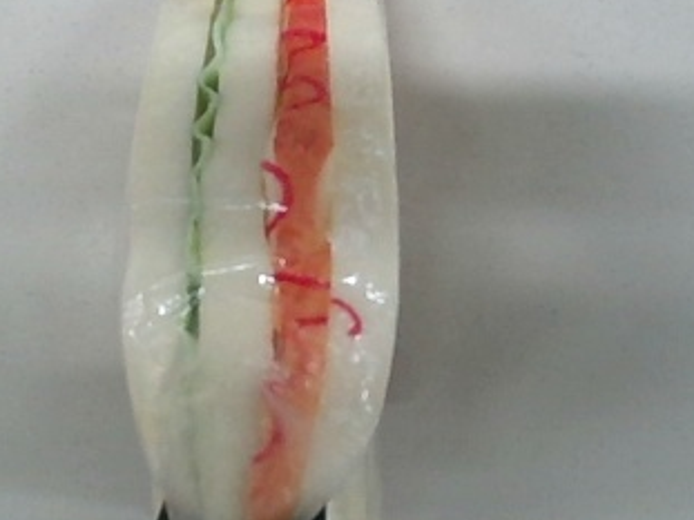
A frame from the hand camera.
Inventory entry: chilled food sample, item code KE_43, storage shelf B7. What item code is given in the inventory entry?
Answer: The item code is KE_43.
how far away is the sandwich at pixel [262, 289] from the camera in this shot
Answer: 0.134 m.
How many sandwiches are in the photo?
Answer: There is one sandwich.
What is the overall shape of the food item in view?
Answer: It is long and narrow, with a rounded end.
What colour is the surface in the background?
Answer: Light grey
